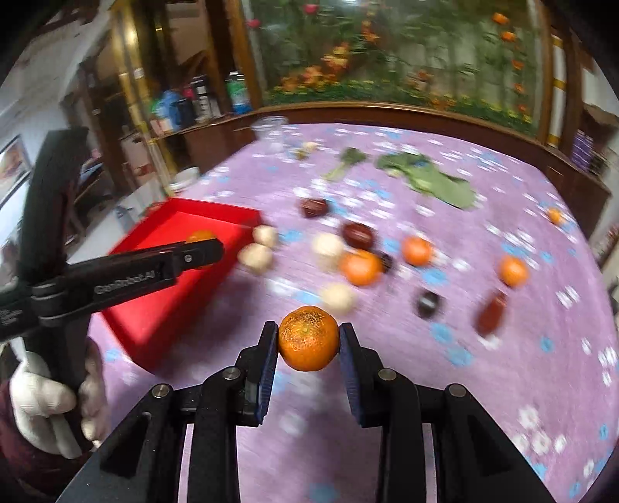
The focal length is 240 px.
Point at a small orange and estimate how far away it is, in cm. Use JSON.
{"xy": [308, 339], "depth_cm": 10.2}
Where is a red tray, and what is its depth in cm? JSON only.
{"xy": [142, 320], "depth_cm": 23.7}
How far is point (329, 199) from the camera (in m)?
0.351
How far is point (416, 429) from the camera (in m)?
0.047
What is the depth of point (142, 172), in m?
3.174
